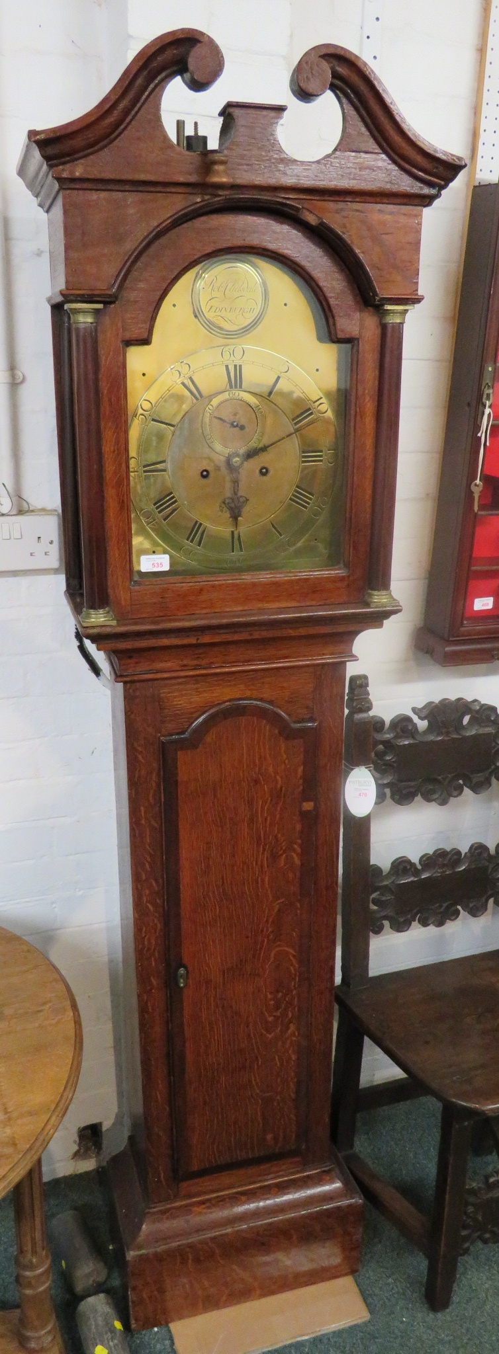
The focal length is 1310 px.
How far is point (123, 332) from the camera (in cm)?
177.3
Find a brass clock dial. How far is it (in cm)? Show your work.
Position in the image: (236, 461)
Opposite edges: (236, 569), (253, 266)
Size in pixels = √((253 - 236)² + (569 - 266)²) = 303 px
Actual size ≈ 44.0 cm
Distance from the camera = focal length · actual size / size in pixels = 1310 · 44.0 / 303 = 190.2 cm
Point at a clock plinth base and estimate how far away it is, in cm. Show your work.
Position in the image: (233, 1237)
Opposite edges: (122, 1257), (361, 1216)
Size in pixels = √((361 - 122)² + (1257 - 1216)²) = 242 px
Actual size ≈ 43.3 cm
Distance from the camera = focal length · actual size / size in pixels = 1310 · 43.3 / 242 = 234.4 cm
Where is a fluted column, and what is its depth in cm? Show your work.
Position in the image: (89, 462)
Opposite edges: (83, 302), (96, 625)
Size in pixels = √((96 - 83)² + (625 - 302)²) = 323 px
Actual size ≈ 44.5 cm
Distance from the camera = focal length · actual size / size in pixels = 1310 · 44.5 / 323 = 180.5 cm
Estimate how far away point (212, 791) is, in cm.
206.3
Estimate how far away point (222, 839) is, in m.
2.099
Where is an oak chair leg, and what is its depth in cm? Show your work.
Position in the image: (449, 1205)
Opposite edges: (438, 1311), (457, 1111)
Size in pixels = √((457 - 438)² + (1311 - 1111)²) = 201 px
Actual size ≈ 35.4 cm
Distance from the camera = focal length · actual size / size in pixels = 1310 · 35.4 / 201 = 230.7 cm
